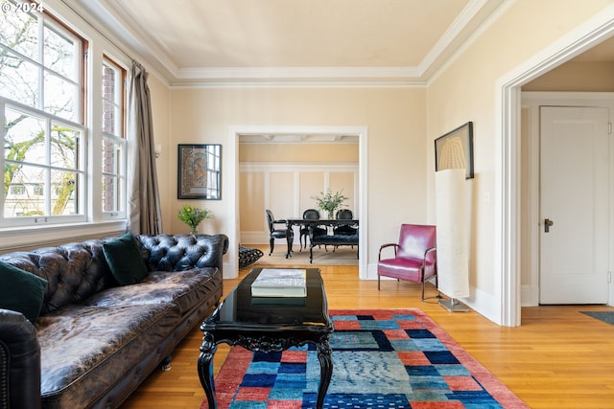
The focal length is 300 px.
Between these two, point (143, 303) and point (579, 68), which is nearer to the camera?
point (143, 303)

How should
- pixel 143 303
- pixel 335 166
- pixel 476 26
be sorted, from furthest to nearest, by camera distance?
1. pixel 335 166
2. pixel 476 26
3. pixel 143 303

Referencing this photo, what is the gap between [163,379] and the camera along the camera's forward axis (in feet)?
6.38

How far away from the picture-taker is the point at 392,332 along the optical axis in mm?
2635

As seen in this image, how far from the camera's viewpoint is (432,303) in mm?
3516

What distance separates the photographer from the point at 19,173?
2285mm

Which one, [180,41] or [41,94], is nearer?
[41,94]

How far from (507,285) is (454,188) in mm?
1059

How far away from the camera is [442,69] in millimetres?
4078

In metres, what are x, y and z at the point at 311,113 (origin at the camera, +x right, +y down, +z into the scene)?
(0.07, -1.38, 4.60)

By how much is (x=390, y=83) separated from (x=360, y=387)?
4099 millimetres

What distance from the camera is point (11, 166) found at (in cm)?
222

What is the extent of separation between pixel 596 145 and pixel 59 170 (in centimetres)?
540

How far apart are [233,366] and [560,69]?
14.5 ft

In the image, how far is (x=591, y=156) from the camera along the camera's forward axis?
11.0 feet

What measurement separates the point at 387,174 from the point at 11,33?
421cm

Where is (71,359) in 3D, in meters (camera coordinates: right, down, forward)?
(-0.97, 0.64, 1.25)

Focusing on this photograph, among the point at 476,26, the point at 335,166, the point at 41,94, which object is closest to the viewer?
the point at 41,94

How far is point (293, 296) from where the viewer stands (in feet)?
6.05

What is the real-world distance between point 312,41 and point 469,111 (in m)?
2.00

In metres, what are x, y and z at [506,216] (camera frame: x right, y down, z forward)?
(1.85, 0.12, 2.84)

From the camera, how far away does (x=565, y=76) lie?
3369 mm

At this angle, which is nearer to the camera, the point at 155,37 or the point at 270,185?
the point at 155,37
